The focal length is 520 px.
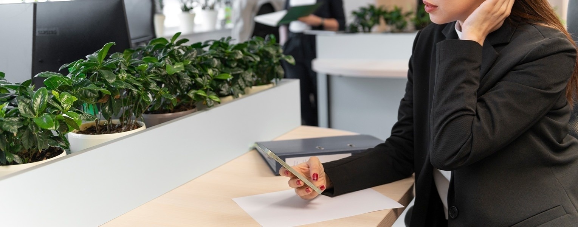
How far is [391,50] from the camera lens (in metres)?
3.35

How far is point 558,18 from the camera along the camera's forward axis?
1.21 meters

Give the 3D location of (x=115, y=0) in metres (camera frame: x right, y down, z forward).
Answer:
(-0.48, -0.31, 1.42)

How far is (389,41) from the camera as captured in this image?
11.0 ft

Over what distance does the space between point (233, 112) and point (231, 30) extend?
13.4 feet

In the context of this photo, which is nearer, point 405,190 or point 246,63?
point 405,190

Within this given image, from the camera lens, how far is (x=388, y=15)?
3.60 m

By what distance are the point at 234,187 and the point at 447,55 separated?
60 cm

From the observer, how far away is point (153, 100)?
1355 mm

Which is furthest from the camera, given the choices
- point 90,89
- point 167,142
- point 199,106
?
point 199,106

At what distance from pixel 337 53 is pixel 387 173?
7.37ft

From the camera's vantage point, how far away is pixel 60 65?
4.45 feet

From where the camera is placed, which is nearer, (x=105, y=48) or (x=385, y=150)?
(x=105, y=48)

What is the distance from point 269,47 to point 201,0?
349cm

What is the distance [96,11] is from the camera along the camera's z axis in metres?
1.39

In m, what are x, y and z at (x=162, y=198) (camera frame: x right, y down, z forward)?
(-0.30, 0.20, 1.25)

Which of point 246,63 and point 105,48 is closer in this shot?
point 105,48

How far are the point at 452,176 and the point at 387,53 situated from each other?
222cm

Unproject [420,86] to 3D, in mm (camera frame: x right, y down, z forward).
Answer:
(352, -73, 1390)

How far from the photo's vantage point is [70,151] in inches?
44.0

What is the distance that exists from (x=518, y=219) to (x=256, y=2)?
447cm

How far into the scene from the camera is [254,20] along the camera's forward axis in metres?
5.19

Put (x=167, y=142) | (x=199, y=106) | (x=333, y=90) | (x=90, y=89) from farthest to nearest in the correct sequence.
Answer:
(x=333, y=90)
(x=199, y=106)
(x=167, y=142)
(x=90, y=89)
